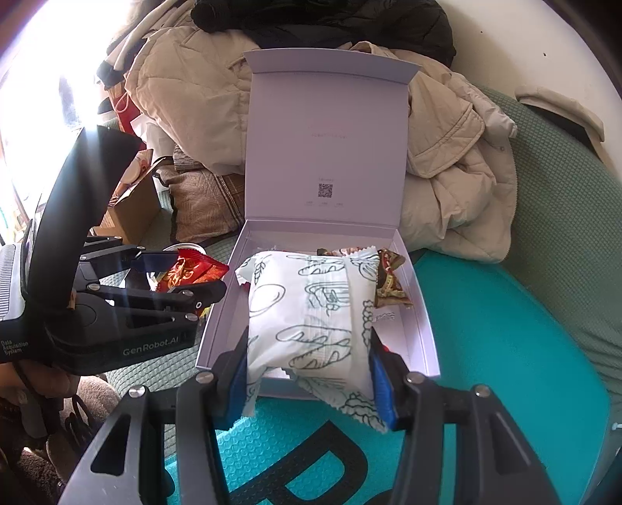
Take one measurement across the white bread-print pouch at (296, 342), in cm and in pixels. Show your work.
Real size ≈ 5.4 cm
Endpoints: (247, 345), (370, 339)
Size in pixels = √((370 − 247)² + (345 − 339)²) = 123 px
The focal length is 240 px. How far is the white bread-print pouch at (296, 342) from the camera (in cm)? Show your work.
Depth = focal length × real size ÷ size in pixels = 240 × 5.4 ÷ 123 = 10.5 cm
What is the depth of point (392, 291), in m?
0.224
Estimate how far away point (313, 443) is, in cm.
18.9
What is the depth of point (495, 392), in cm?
21.1
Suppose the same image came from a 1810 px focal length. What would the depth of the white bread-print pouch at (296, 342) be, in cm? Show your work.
Depth = focal length × real size ÷ size in pixels = 1810 × 5.4 ÷ 123 = 79.5 cm
